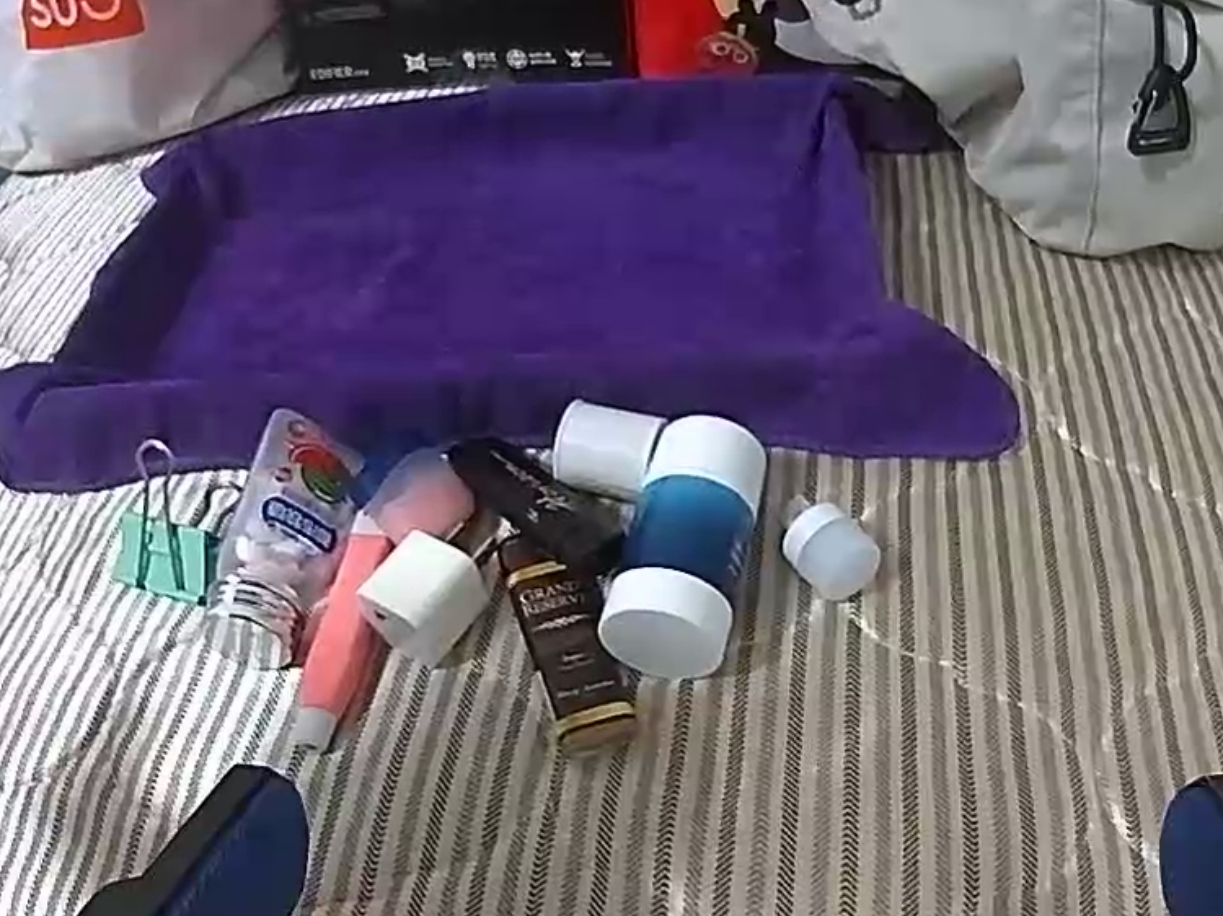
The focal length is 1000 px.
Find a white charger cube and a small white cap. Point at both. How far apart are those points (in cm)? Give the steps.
White charger cube: at (419, 598), depth ≈ 28.0 cm
Small white cap: at (827, 546), depth ≈ 29.7 cm
Offset across the image ≈ 12.0 cm
Depth offset = 29.7 - 28.0 = 1.7 cm
Straight-line distance = √(offset across the image² + depth offset²) = √(12.0² + 1.7²) = 12.1 cm
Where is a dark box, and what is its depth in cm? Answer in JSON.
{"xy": [571, 660], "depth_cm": 28.2}
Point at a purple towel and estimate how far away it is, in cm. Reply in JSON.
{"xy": [506, 261], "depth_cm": 41.8}
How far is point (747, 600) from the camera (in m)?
0.308
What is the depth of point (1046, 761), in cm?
26.9
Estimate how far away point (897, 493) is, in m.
0.334
